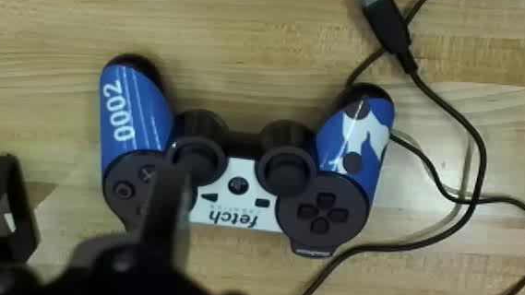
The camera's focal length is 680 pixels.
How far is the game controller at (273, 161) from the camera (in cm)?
34.0
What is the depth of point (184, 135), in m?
0.330
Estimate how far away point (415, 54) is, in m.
0.367
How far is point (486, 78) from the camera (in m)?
0.372
